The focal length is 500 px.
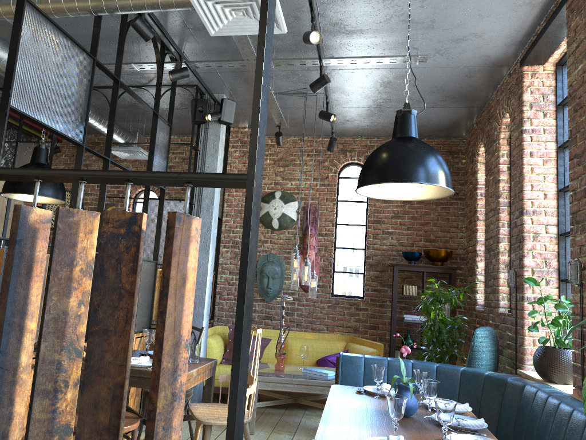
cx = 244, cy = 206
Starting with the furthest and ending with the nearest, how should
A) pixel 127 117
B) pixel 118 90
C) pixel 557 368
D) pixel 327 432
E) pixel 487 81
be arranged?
pixel 127 117, pixel 487 81, pixel 118 90, pixel 557 368, pixel 327 432

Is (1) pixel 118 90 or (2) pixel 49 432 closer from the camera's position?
(2) pixel 49 432

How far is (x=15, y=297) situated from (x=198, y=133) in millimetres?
4907

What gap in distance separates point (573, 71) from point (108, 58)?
3.81 meters

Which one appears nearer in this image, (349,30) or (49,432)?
(49,432)

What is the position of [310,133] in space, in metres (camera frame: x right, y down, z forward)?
(0.86, -0.97, 6.67)

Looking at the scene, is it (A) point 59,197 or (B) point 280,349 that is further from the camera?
(B) point 280,349

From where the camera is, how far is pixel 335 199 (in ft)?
21.6

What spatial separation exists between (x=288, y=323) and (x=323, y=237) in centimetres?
119

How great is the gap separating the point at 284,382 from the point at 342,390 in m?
1.28

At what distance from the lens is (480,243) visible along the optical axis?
5.47m

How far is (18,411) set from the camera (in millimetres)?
704

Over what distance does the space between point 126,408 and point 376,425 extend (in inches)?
78.4

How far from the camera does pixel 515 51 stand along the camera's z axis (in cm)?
410

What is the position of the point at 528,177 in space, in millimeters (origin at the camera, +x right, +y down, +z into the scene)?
(2212, -227, 3938)

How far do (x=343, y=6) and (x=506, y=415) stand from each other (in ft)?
9.69

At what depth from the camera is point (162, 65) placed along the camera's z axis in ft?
14.5

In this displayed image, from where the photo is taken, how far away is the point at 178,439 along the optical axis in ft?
2.14

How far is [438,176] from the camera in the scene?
2.61 meters

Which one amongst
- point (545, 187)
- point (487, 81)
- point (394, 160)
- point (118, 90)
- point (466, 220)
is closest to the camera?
point (394, 160)

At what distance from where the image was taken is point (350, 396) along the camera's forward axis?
3101 millimetres

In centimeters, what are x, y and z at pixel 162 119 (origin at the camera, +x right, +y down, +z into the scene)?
(-73, -78, 448)

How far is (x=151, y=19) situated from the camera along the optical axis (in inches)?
146
